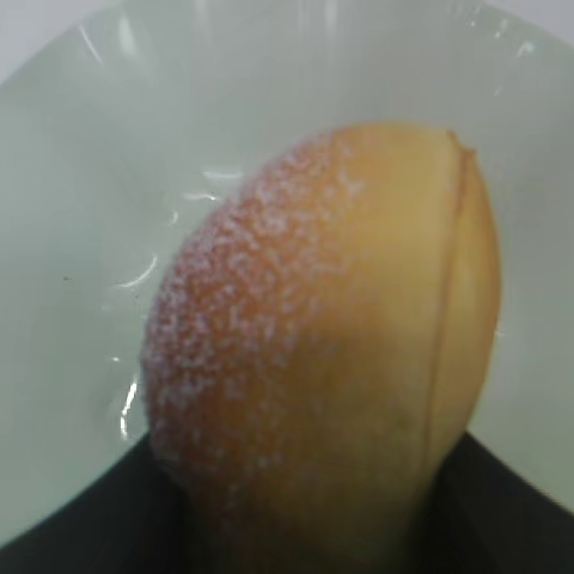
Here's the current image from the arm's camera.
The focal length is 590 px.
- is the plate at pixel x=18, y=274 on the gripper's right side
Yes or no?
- No.
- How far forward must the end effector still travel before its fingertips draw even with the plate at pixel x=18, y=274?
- Approximately 5.7 cm.
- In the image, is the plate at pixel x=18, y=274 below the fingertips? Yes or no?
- No.
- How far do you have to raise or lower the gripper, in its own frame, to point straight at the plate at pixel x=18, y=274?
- Up: 1.0 cm.
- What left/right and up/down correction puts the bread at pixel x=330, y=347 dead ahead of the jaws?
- Right: 0.3 cm; up: 3.3 cm.
